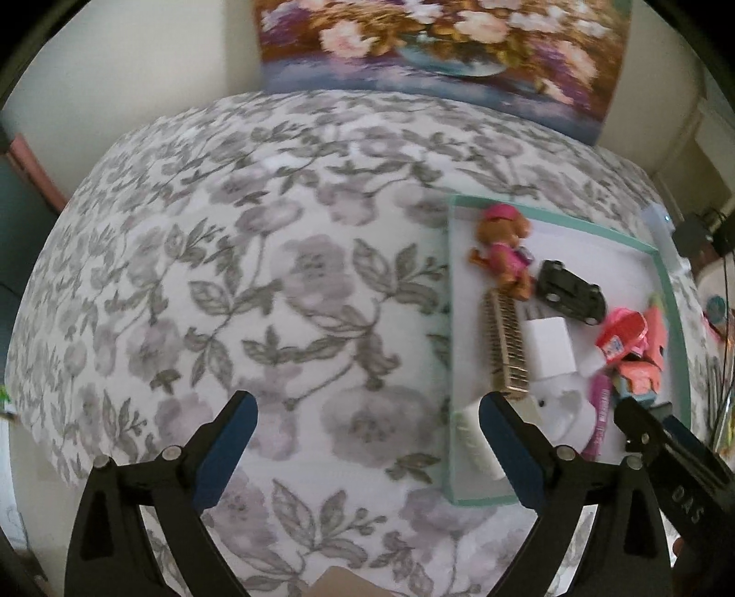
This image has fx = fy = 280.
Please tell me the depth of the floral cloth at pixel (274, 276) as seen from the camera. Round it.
22 cm

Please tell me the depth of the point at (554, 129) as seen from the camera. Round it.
31 cm

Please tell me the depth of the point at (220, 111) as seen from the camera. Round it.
36 cm

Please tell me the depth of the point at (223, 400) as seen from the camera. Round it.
18 cm

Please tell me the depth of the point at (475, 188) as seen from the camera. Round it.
25 cm

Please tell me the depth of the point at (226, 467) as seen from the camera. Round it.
8 cm

